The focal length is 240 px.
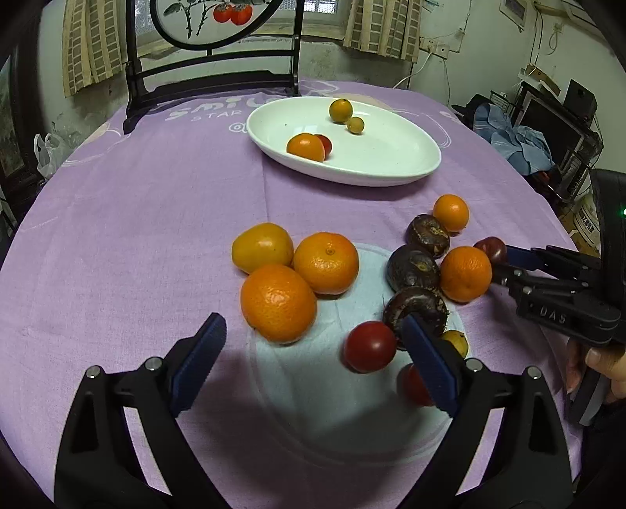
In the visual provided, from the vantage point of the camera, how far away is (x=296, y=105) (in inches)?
13.33

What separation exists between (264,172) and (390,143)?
201 millimetres

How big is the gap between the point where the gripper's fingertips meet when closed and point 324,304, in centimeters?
3.2

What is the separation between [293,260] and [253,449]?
121 mm

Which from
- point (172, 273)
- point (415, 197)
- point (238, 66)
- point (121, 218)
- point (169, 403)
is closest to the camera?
point (169, 403)

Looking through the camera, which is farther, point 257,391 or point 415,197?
point 415,197

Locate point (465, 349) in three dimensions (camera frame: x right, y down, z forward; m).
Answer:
(0.096, 0.063, 0.120)

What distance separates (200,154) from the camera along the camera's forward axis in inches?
10.15

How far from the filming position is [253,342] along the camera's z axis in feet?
0.453

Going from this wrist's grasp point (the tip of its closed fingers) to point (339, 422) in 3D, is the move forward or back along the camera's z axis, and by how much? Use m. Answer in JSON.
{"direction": "back", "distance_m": 0.020}

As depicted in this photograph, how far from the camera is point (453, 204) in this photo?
0.664ft

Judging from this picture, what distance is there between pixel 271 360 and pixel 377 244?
0.125m

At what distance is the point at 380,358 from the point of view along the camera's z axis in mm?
120

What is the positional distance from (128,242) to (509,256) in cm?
35.3

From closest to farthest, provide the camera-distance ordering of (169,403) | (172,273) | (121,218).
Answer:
(169,403) → (172,273) → (121,218)

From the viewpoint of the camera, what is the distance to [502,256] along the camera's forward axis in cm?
16.2

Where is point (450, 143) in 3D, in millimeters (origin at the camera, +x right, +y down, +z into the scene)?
(252, -193, 357)

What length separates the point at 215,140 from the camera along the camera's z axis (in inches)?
11.06

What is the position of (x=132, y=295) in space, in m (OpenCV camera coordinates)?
(-0.135, 0.035, 0.141)

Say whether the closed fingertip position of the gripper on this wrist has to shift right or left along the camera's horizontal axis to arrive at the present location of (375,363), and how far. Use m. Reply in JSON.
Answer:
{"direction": "right", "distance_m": 0.035}

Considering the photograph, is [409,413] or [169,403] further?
[409,413]

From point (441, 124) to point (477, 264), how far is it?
0.407 metres

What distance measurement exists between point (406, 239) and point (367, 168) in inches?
4.17

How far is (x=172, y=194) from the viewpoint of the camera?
0.691 feet

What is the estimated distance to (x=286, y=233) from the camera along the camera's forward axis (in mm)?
161

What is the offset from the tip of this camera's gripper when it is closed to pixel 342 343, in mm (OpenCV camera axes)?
(19, 25, 13)

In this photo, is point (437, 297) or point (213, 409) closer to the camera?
point (213, 409)
